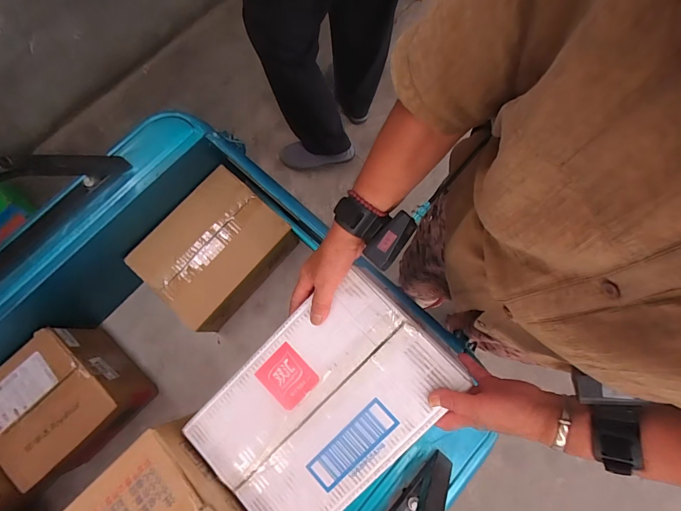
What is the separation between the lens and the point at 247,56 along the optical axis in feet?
4.219

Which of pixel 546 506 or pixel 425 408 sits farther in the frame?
pixel 546 506

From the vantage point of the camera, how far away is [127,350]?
815 mm

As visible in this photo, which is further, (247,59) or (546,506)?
(247,59)

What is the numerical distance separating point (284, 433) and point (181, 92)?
1.308 m

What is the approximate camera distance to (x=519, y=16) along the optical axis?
203mm

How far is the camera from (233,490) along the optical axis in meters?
0.469

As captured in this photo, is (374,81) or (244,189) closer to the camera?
(244,189)

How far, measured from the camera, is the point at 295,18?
33.45 inches

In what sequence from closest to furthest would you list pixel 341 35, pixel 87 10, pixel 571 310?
pixel 571 310 → pixel 341 35 → pixel 87 10

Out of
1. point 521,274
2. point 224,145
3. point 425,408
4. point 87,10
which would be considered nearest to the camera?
point 521,274

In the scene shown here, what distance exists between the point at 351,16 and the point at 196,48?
2.207ft

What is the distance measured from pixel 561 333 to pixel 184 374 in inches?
29.38

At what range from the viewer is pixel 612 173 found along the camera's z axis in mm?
207

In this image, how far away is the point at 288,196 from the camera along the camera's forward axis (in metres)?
0.659

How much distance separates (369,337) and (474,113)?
0.904ft

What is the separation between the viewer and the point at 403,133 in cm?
37.8

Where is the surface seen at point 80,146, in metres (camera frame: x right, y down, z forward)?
(-0.952, -0.399, 1.335)

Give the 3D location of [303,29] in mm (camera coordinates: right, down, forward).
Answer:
(-89, -547, 883)

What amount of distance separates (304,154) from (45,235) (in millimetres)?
781

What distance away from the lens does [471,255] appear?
1.402ft

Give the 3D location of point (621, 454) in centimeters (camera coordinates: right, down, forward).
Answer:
(25.2, 17.8, 32.7)

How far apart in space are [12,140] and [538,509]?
2009mm
